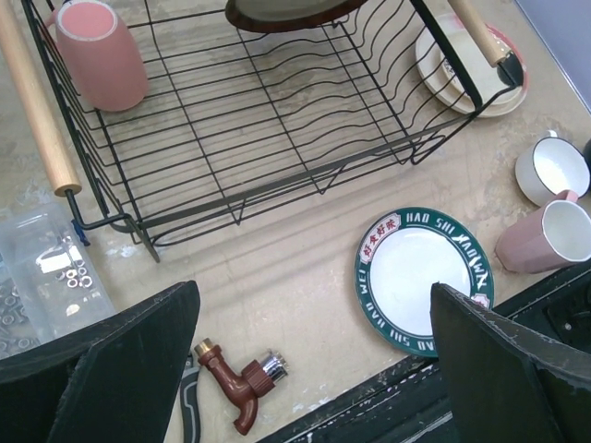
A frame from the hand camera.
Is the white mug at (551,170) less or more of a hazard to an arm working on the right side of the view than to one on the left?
more
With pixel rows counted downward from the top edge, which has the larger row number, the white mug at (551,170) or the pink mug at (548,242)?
the pink mug
